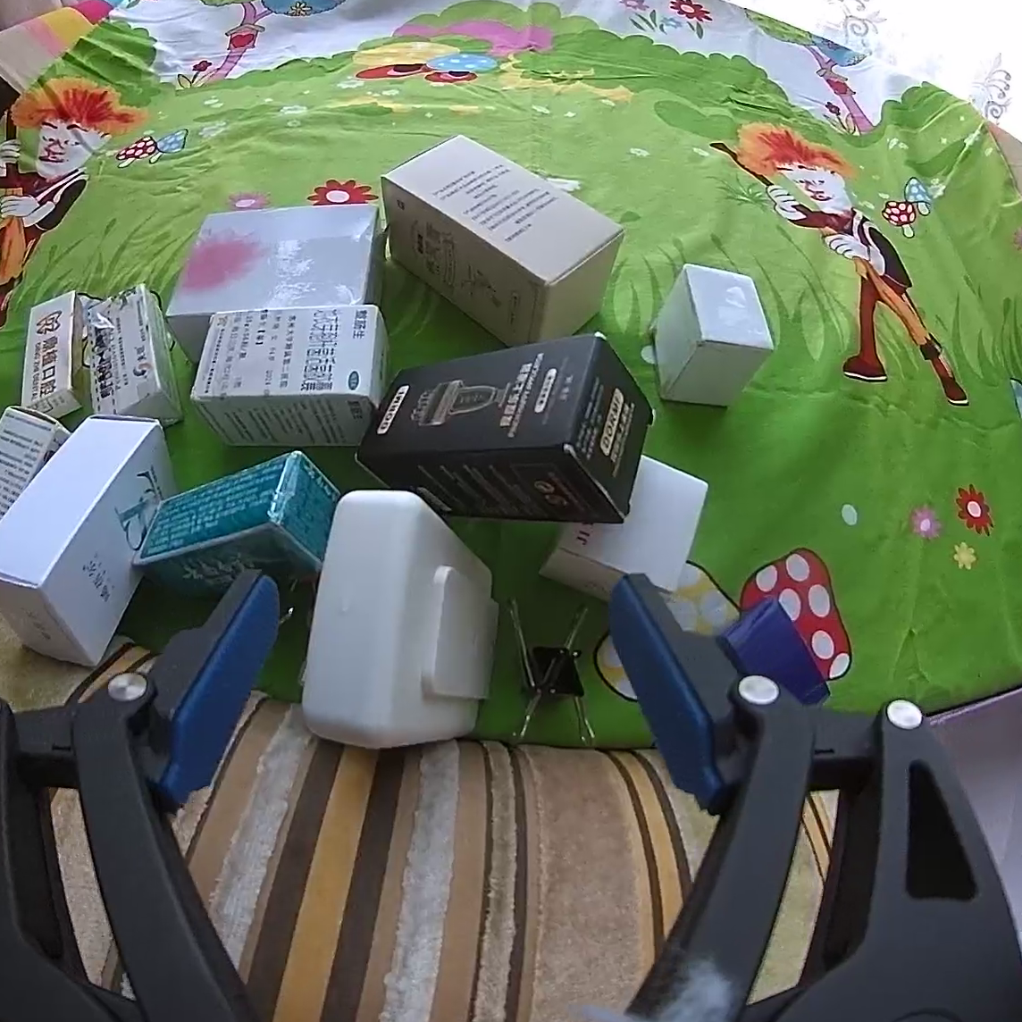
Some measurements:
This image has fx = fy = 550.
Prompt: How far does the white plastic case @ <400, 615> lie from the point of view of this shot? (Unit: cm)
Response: Depth: 11.6 centimeters.

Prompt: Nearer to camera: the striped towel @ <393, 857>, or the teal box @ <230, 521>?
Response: Should be the striped towel.

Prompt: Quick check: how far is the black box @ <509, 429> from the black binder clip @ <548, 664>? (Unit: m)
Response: Roughly 0.075 meters.

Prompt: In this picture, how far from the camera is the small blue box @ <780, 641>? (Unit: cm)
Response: Estimated at 15.6 centimeters.

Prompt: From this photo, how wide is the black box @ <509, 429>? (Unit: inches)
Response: I'd put it at 2.1 inches.

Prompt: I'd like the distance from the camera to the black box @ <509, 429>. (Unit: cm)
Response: I'd say 14.3 centimeters.

